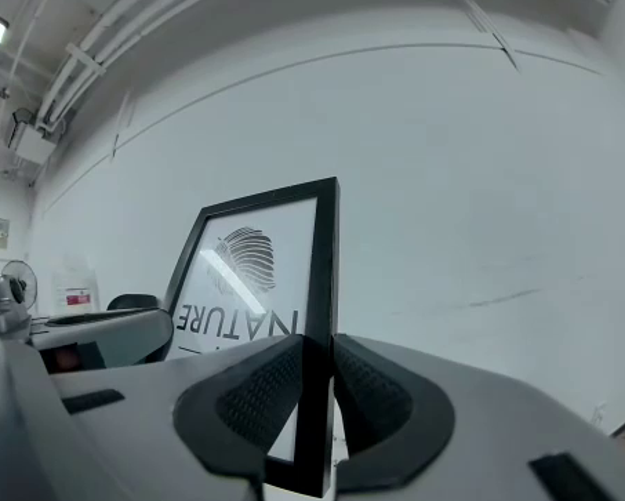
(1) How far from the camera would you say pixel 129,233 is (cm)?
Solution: 98.1 centimeters
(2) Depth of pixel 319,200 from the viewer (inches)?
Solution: 5.9 inches
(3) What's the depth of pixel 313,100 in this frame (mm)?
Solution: 728 millimeters
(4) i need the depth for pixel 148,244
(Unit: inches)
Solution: 36.2 inches
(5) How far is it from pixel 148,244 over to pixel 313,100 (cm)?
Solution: 106.0 centimeters
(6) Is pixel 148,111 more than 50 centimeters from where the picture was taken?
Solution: Yes
